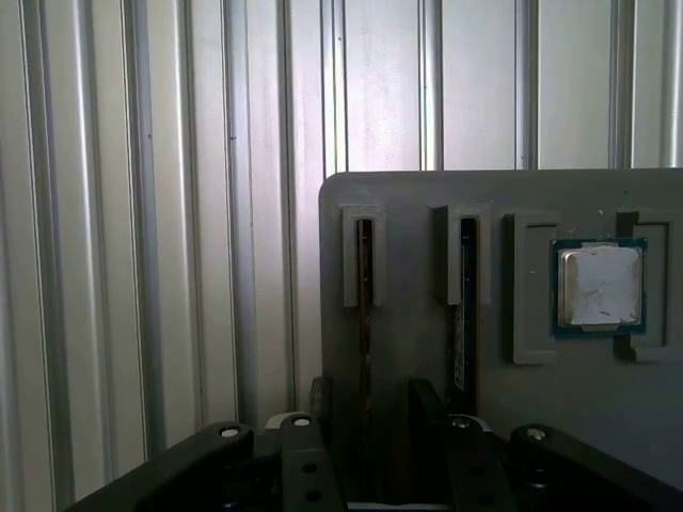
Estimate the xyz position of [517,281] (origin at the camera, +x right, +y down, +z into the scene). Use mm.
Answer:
(66, 8, 158)

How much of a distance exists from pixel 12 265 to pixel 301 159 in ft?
0.42

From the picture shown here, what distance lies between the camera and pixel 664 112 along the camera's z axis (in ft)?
0.56

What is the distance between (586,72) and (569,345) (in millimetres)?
112

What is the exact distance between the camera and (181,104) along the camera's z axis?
0.557 feet

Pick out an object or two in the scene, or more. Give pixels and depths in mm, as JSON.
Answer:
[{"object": "grey holder block", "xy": [407, 203], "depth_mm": 165}, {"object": "ram", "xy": [365, 288], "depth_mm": 152}, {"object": "processor chip", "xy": [601, 286], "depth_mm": 156}]

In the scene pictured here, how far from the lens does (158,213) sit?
0.17 meters

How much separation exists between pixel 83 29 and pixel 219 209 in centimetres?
9.0

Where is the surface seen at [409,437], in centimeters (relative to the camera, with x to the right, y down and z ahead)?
(2.7, 7.1, 16.9)

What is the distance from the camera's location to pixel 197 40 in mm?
169

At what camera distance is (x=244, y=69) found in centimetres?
16.9

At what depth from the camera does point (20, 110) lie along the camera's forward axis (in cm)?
16.9

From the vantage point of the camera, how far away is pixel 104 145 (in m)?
0.17

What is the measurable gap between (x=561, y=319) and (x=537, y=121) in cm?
8.1

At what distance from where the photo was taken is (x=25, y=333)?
6.86 inches
